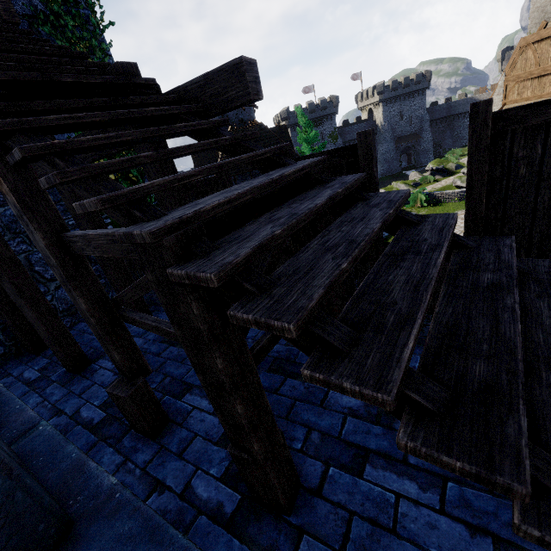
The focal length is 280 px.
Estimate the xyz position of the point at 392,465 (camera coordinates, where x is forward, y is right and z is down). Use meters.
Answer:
(2.53, 1.07, 1.74)

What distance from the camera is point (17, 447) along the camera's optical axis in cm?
241

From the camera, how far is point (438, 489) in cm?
229

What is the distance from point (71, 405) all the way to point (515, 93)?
2434 cm

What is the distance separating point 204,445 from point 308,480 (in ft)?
4.15

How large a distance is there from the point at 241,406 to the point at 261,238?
111 cm

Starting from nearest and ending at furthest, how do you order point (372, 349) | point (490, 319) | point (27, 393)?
point (372, 349) → point (490, 319) → point (27, 393)

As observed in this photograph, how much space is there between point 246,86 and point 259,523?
4157 mm

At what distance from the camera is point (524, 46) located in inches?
586

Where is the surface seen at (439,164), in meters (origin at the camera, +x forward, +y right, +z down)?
(36.84, 21.93, -14.91)

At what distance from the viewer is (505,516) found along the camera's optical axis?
80.2 inches

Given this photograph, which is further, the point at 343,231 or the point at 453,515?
the point at 453,515

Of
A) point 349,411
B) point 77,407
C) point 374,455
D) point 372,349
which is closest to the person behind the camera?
point 372,349

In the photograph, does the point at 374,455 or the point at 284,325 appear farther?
the point at 374,455

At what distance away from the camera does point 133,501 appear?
5.77 ft

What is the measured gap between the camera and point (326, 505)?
2367 mm

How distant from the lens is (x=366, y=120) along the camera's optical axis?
63375 millimetres

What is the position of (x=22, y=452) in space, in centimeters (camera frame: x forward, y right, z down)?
(234, -215, 150)

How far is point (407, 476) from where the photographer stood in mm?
2420

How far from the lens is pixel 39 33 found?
622cm

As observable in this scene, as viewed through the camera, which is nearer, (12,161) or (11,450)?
(12,161)

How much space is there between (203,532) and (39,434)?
5.61ft

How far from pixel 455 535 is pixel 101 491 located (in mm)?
2541
